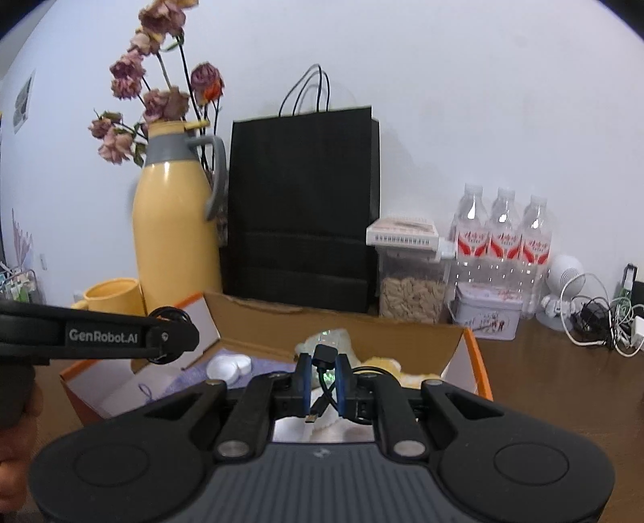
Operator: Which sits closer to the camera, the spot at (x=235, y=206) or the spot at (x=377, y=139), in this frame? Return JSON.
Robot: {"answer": "spot at (x=377, y=139)"}
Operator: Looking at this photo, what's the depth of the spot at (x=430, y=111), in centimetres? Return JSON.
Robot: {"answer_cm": 44.0}
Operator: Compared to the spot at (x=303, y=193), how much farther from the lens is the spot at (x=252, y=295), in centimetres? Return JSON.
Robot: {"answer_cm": 8.1}
